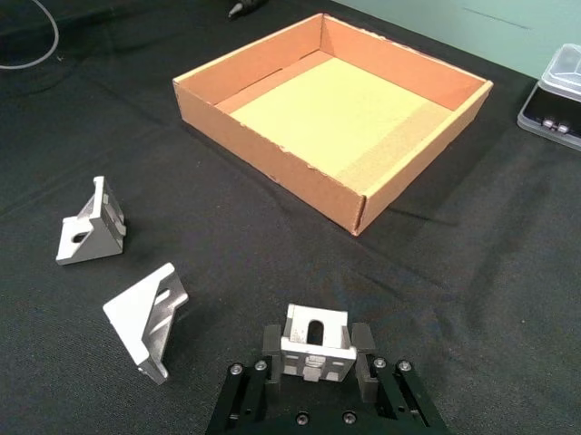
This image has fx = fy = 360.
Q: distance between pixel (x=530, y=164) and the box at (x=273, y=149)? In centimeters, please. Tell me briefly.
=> The box at (x=273, y=149) lies at a distance from pixel (x=530, y=164) of about 23.0 cm.
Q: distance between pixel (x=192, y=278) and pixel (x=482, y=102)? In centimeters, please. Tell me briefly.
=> Pixel (x=482, y=102) lies at a distance from pixel (x=192, y=278) of about 30.5 cm.
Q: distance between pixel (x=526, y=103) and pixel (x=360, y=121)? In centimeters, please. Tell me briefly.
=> Pixel (x=360, y=121) lies at a distance from pixel (x=526, y=103) of about 16.6 cm.
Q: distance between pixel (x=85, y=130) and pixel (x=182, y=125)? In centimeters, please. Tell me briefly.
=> Pixel (x=182, y=125) lies at a distance from pixel (x=85, y=130) of about 8.5 cm.
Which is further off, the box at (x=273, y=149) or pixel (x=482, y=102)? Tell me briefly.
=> Of the box at (x=273, y=149) and pixel (x=482, y=102), the one sitting further away is pixel (x=482, y=102).
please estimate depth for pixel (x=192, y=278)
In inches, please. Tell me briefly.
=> The depth of pixel (x=192, y=278) is 9.0 in.
